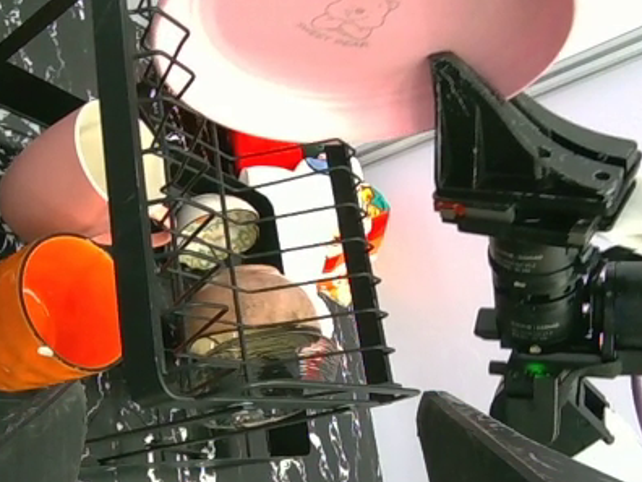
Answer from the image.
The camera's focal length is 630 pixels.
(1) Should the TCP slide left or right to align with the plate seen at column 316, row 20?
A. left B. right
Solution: B
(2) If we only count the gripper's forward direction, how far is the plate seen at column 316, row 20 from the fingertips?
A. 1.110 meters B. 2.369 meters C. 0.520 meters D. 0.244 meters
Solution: D
